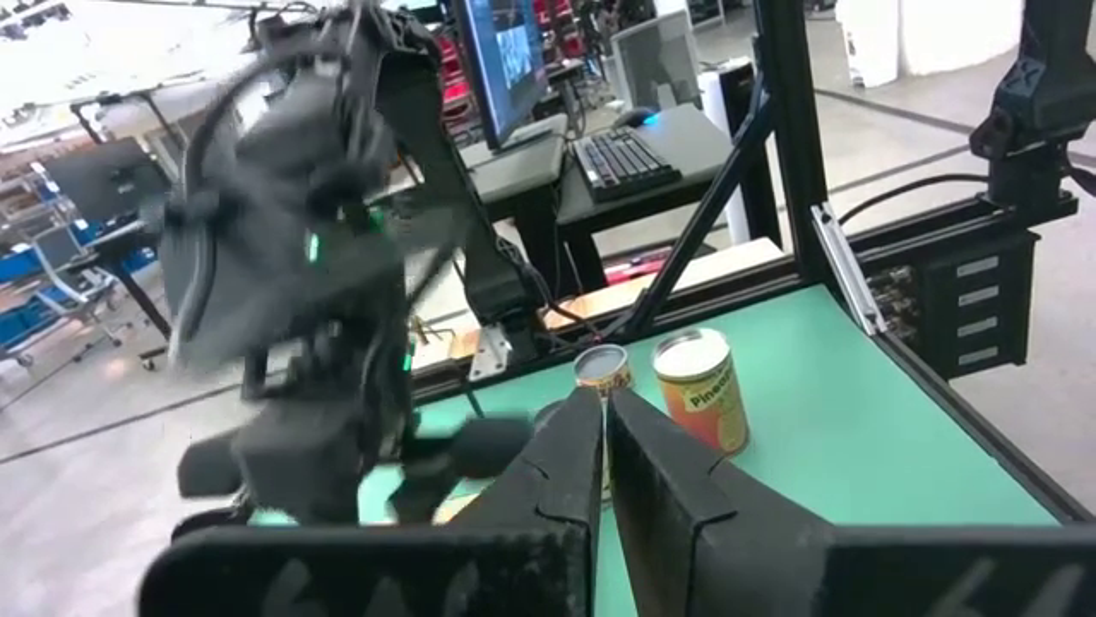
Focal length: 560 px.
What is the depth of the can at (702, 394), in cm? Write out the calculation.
Actual size ≈ 6.3 cm
Edges: (666, 403), (739, 385)
Size in the image = √((739 − 666)² + (403 − 385)²) = 75 px
Distance from the camera = focal length × actual size / size in the image = 560 × 6.3 / 75 = 47.0 cm
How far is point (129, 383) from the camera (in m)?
3.931
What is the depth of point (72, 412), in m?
3.794
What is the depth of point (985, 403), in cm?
146.8
